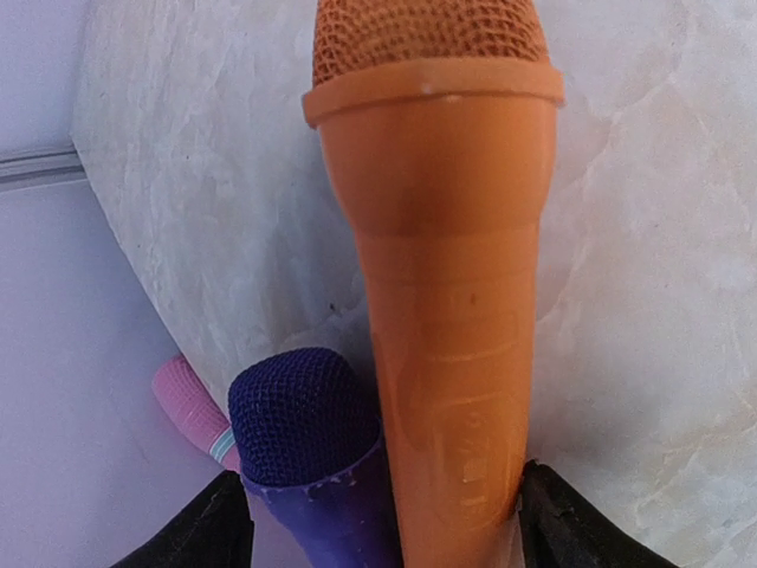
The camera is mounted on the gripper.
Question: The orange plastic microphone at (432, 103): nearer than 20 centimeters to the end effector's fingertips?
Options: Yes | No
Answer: Yes

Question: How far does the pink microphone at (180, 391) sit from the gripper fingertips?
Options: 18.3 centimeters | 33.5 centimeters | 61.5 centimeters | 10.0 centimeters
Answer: 18.3 centimeters

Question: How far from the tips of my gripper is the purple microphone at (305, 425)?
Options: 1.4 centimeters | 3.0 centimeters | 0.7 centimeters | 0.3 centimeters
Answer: 3.0 centimeters

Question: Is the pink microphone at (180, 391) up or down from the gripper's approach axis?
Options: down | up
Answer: down

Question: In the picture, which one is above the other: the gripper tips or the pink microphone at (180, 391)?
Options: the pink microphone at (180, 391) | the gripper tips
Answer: the pink microphone at (180, 391)

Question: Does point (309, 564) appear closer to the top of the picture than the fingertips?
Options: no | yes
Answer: no

